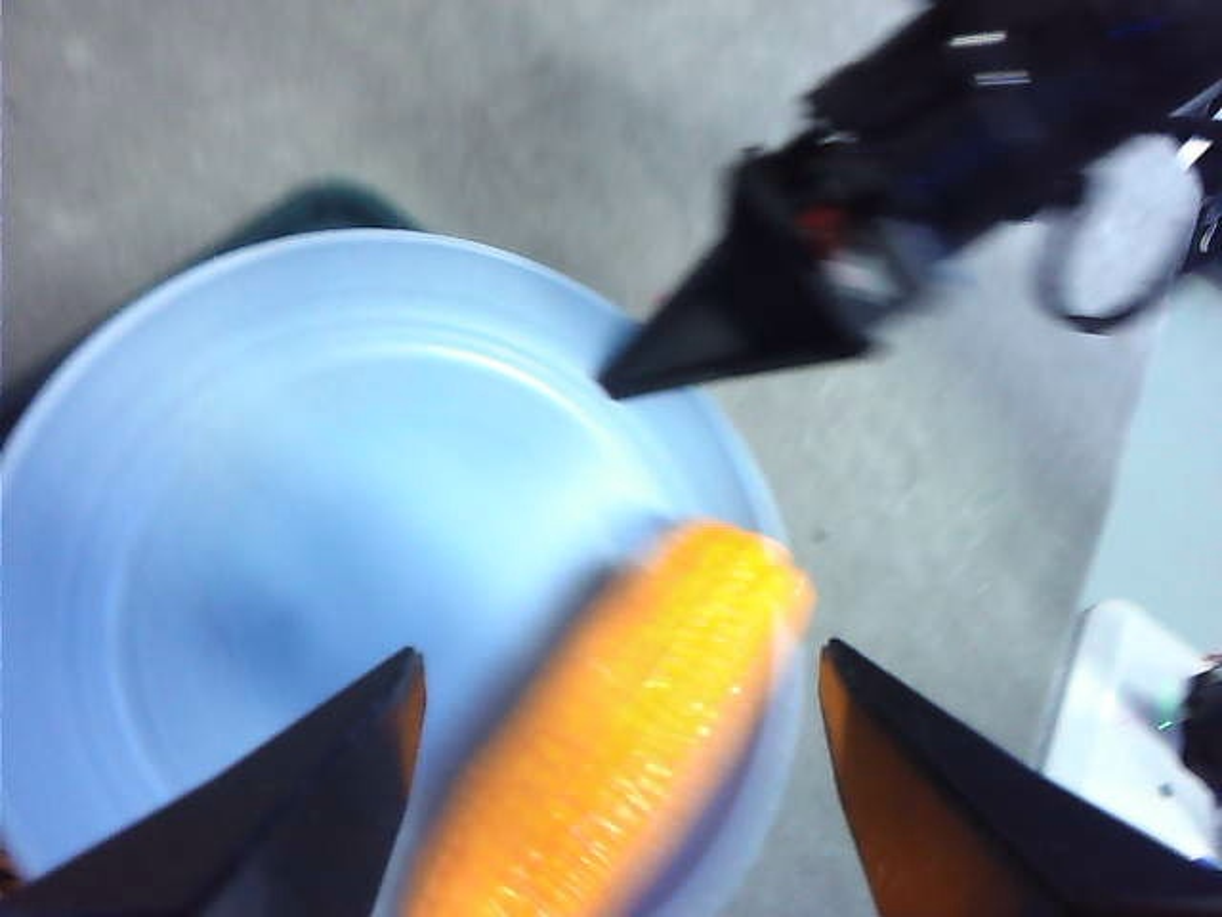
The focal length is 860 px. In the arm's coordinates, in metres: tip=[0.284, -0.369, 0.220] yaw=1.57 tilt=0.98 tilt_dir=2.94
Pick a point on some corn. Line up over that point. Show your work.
Corn: at (632, 763)
Spot straight below the gripper: (499, 827)
Error right in the image ~ 0.033 m
Error up in the image ~ 0.017 m
Image right, in the arm's axes = (cos(yaw), sin(yaw)) = (cos(1.57), sin(1.57)) = (0.001, 1.000)
Image up, in the arm's axes = (-sin(yaw), cos(yaw)) = (-1.000, 0.001)
Move = error right * image right + error up * image up = 0.033 * (0.001, 1.000) + 0.017 * (-1.000, 0.001) = (-0.017, 0.033) m
Target = tip + move = (0.284, -0.369) + (-0.017, 0.033) = (0.267, -0.336) m
Length of the move = sqrt((-0.017)**2 + 0.033**2) = 0.037 m
Already lined up (within 0.02 m)? 0.037 >= 0.02, so no
